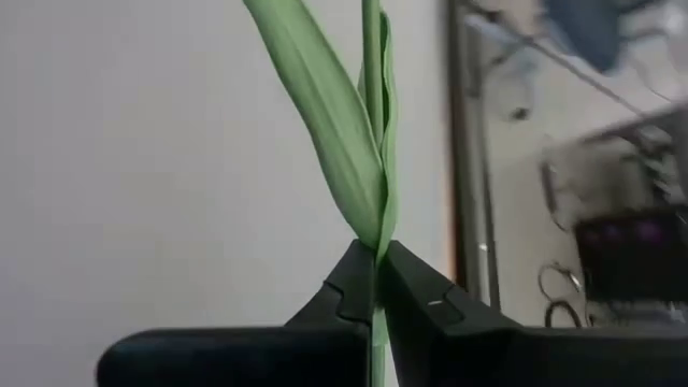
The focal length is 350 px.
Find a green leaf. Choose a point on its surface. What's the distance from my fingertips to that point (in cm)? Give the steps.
Where the fingertips would meet: at (379, 254), depth ≈ 10.9 cm
Green leaf: at (312, 73), depth ≈ 9.4 cm
Ahead = object depth - fingertip depth = 9.4 - 10.9 = -1.5 cm
Right of the fingertips ≈ -2.0 cm
Down from the fingertips ≈ -5.1 cm
Distance = √(ahead² + right² + down²) = √((-1.5)² + (-2.0)² + (-5.1)²) = 5.7 cm
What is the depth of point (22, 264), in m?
0.183
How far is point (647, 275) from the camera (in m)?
1.750
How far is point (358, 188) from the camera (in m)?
0.096
